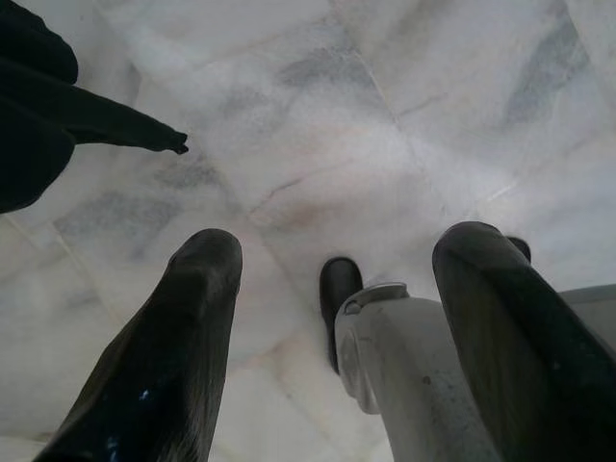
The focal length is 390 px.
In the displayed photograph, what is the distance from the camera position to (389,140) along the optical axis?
597 millimetres

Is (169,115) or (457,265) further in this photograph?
(169,115)

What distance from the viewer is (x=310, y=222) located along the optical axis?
23.84 inches

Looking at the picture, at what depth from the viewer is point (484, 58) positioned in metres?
0.599

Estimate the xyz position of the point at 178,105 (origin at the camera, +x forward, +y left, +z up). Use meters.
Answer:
(0.589, 0.194, 0.192)

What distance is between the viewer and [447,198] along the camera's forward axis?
0.608 m

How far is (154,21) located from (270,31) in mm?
174

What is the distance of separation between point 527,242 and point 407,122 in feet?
0.903

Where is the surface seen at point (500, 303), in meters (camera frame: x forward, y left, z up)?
(0.069, -0.035, -0.013)

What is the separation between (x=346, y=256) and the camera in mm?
610

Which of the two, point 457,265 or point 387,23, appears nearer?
point 457,265

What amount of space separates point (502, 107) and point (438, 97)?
0.104 metres

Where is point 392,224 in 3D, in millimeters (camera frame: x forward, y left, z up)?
(607, -133, 12)

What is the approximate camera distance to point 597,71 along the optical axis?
0.607 m

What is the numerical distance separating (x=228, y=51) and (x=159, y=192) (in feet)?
0.779

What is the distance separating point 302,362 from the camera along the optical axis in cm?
62.4

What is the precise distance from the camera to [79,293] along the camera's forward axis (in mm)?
620

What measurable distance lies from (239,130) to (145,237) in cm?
22.1

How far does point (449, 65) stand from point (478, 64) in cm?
4.7

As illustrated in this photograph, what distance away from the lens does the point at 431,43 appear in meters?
0.595
